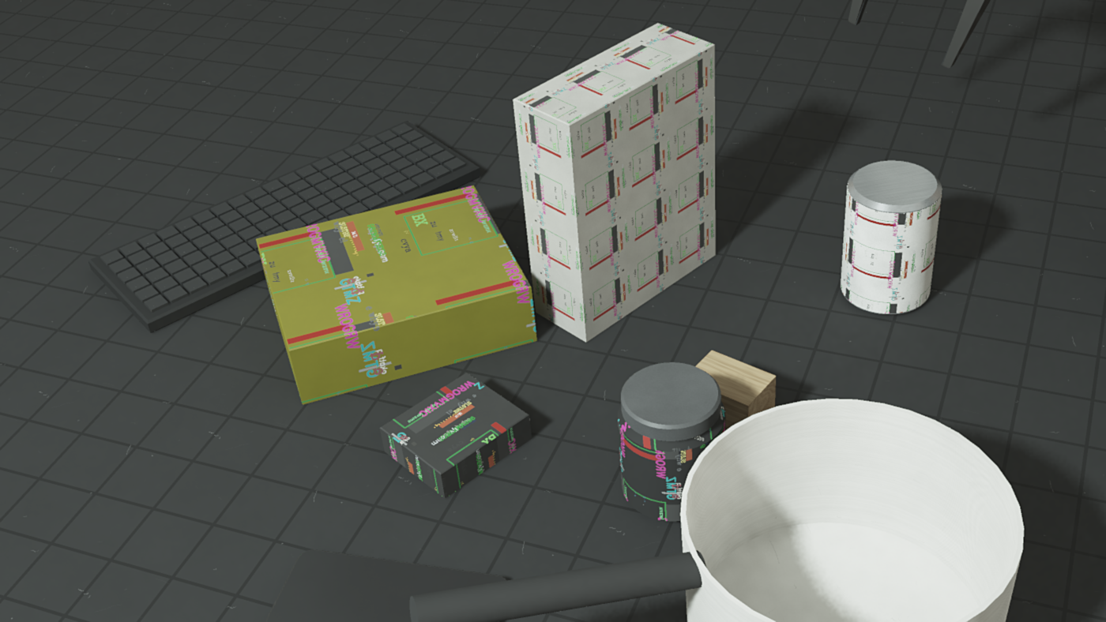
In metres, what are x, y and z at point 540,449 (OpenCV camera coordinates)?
(-0.009, 0.106, 1.046)

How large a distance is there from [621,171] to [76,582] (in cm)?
50.8

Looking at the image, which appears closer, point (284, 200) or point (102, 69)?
point (284, 200)

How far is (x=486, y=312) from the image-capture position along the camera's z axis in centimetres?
111.4

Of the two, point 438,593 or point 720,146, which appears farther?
point 720,146

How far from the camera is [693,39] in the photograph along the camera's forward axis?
110.6cm

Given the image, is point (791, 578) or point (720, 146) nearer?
point (791, 578)

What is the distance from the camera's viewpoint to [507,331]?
3.716 feet

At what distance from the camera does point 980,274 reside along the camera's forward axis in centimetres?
117.6

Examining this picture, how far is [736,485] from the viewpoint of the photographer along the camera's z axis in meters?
0.912

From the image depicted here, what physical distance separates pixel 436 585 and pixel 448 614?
189mm

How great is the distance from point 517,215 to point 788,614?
0.532 metres

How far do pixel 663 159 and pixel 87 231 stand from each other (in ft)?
1.937

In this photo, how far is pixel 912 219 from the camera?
1.078 metres

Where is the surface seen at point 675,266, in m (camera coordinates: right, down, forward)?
(0.107, -0.039, 1.189)

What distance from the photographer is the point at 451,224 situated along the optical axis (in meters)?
1.194

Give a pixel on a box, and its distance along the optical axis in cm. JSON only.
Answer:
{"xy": [618, 177], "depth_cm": 108.2}

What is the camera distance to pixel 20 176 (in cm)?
143.0
